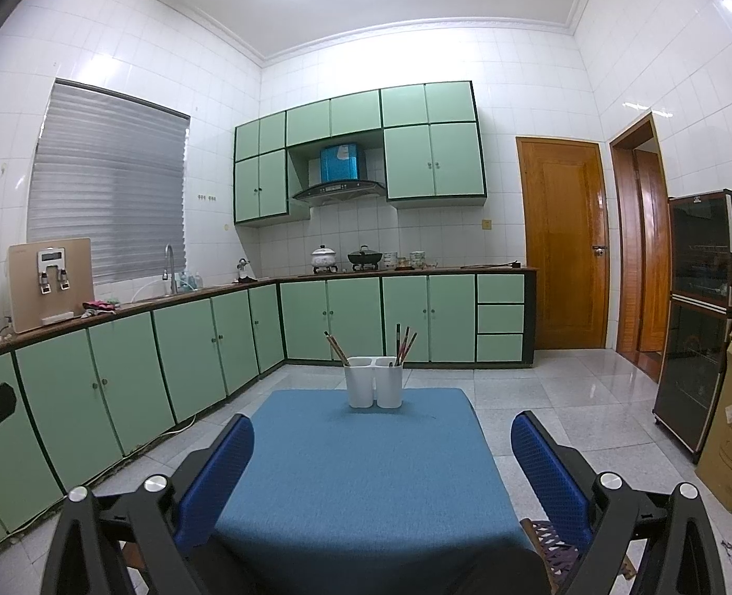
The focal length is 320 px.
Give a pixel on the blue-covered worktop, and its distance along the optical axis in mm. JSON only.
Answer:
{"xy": [362, 469], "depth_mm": 552}

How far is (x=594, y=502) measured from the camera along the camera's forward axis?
0.057 meters

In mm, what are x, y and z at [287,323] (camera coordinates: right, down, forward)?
(-708, 228, 2827)

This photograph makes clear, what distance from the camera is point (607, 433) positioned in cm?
120.9

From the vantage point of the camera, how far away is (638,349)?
88.65 inches

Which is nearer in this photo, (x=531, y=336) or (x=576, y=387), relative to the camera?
(x=576, y=387)

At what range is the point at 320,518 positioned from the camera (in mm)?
418

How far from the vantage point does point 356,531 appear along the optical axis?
1.276ft

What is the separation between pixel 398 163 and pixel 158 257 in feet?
6.691

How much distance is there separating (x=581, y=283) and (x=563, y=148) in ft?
4.367

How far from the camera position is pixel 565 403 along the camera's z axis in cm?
162.8

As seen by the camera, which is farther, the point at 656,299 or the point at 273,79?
the point at 273,79

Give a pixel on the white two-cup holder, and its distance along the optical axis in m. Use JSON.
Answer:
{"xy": [375, 383], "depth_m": 0.816}

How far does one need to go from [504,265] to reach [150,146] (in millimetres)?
3062

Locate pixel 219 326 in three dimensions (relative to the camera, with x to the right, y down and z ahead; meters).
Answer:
(-1.008, 0.182, 2.039)

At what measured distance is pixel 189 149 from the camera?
232.1 centimetres

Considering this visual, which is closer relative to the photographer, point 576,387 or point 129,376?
point 129,376

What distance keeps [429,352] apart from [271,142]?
242.6 centimetres

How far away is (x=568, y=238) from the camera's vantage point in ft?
8.286
